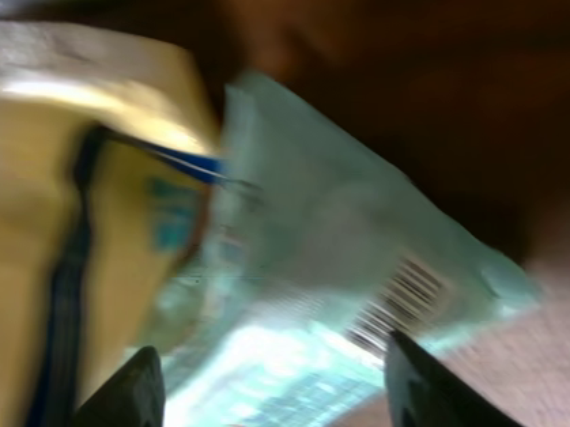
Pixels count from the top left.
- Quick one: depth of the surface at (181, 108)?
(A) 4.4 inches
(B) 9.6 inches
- A
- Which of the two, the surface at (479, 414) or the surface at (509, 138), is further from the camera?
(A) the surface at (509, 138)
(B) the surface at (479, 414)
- A
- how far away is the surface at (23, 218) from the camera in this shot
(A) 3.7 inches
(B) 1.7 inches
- A
